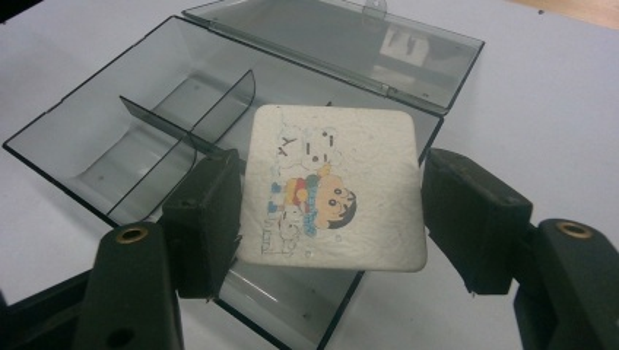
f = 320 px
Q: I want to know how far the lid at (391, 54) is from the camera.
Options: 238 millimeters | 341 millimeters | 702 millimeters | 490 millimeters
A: 238 millimeters
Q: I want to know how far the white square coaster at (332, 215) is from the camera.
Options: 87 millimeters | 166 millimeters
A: 87 millimeters
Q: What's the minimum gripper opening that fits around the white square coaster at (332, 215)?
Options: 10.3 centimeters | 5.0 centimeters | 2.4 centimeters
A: 5.0 centimeters
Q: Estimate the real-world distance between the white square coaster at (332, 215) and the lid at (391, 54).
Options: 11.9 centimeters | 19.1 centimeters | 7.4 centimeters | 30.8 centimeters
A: 19.1 centimeters
